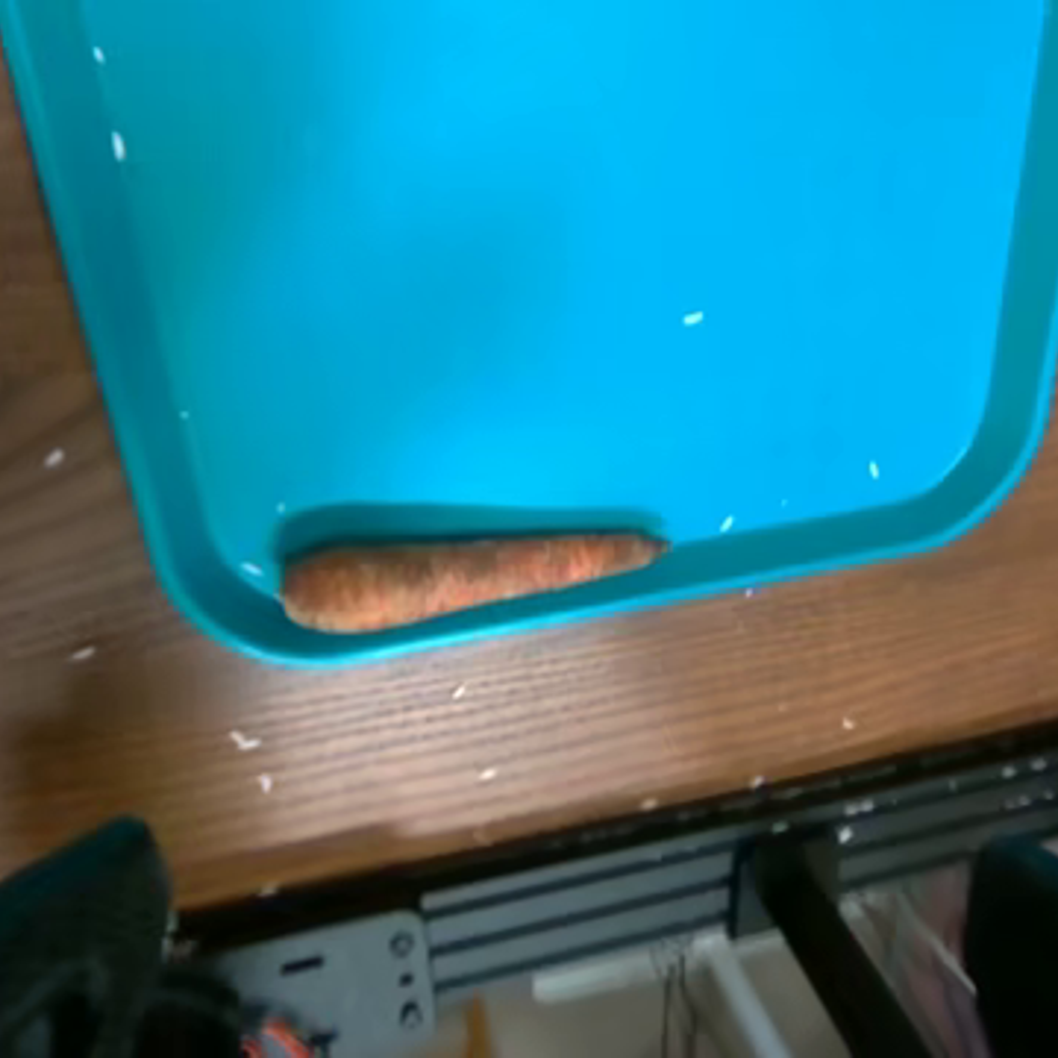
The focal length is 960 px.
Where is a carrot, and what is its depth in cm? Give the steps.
Position in the image: (354, 589)
Edges: (283, 593), (614, 575)
Size in pixels = sqrt((614 - 283)**2 + (593 - 575)**2) = 331 px
Physical size ~ 10.5 cm
Depth = focal length * physical size / size in pixels = 960 * 10.5 / 331 = 30.5 cm
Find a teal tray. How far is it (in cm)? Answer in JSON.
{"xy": [598, 263], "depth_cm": 28.7}
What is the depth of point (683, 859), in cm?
38.8
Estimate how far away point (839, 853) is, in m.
0.410
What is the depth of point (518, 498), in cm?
31.4
